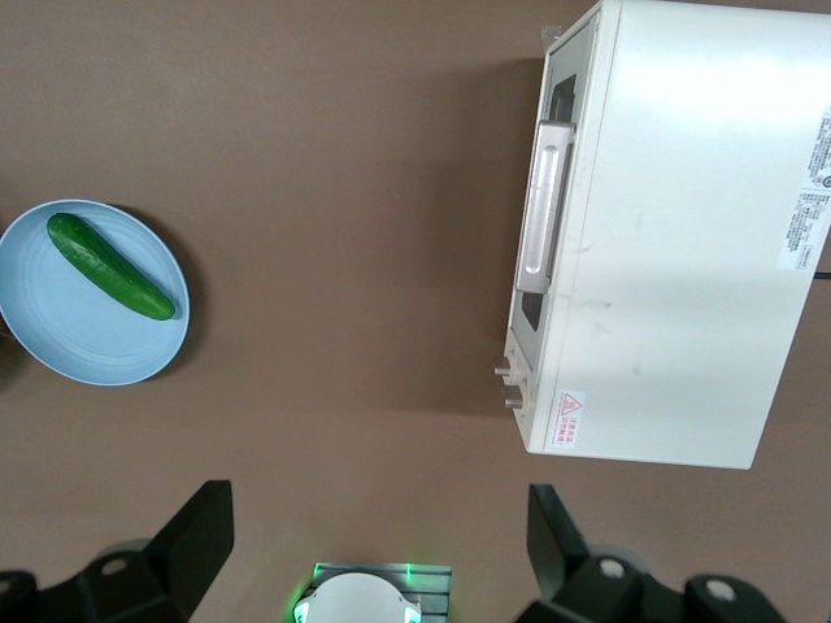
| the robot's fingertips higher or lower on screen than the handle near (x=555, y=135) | lower |
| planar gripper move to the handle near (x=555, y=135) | right by 0.109 m, up by 0.157 m |
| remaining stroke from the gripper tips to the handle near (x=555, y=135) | 0.244 m |
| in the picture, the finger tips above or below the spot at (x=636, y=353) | below |
